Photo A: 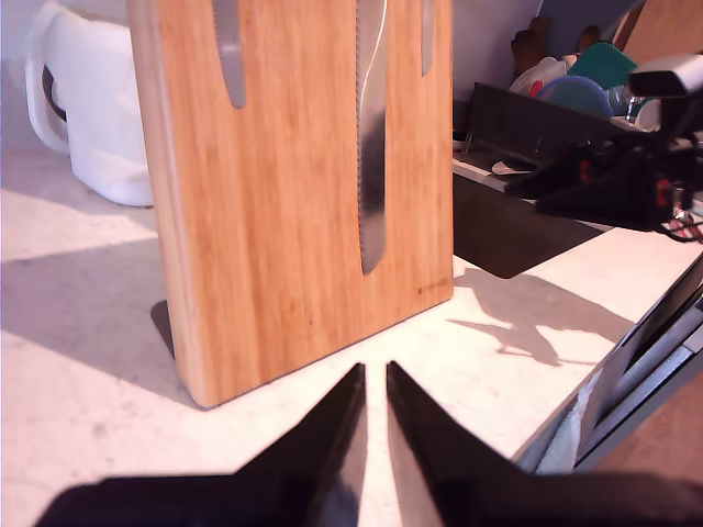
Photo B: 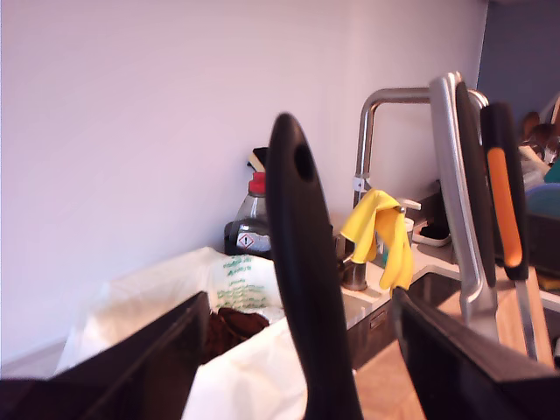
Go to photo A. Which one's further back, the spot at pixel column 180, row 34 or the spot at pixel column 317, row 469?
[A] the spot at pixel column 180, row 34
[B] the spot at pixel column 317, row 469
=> A
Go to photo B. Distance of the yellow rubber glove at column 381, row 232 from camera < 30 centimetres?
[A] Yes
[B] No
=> B
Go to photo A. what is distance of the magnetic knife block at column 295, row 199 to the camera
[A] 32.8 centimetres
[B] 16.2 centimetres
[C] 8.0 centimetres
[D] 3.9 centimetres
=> A
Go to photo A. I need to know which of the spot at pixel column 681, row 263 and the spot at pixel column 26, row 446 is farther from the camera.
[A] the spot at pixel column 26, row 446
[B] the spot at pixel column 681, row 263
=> B
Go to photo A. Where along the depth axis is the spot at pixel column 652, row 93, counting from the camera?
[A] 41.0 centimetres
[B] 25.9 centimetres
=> A
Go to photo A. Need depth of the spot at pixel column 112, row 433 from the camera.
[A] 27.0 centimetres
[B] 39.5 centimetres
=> A
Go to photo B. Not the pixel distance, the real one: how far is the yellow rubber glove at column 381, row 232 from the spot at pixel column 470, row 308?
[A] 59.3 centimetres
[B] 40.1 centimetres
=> B
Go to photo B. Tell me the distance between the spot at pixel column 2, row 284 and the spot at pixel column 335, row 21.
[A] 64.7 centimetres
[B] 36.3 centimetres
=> A
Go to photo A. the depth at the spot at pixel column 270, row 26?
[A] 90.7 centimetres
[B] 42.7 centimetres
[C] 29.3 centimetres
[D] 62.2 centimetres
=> C
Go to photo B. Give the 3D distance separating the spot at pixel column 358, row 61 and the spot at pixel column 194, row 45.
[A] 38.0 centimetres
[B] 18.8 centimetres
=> A
